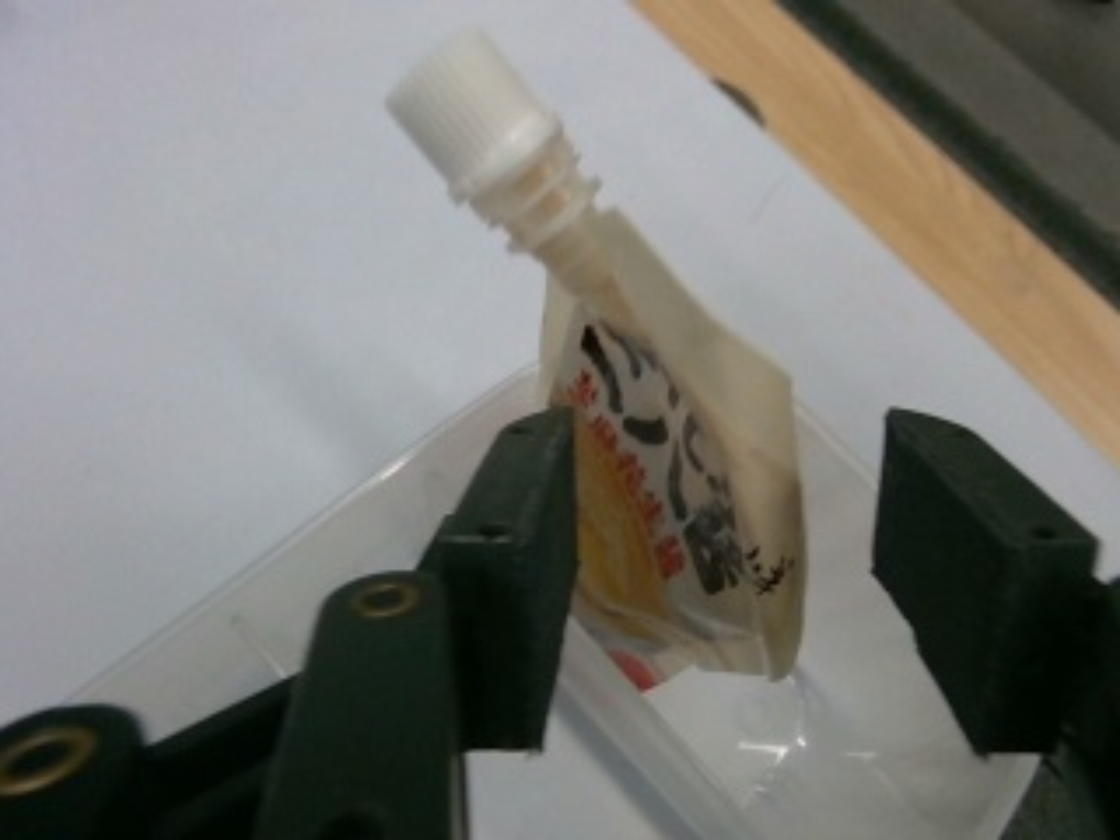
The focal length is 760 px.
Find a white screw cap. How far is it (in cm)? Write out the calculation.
Position in the image: (467, 110)
Edges: (428, 62), (513, 168)
Apparent size = √((513 - 428)² + (168 - 62)²) = 136 px
Actual size ≈ 1.8 cm
Depth = focal length · actual size / apparent size = 760 · 1.8 / 136 = 10.1 cm
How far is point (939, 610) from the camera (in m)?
0.084
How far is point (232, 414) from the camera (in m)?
0.235
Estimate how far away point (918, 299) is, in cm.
31.4
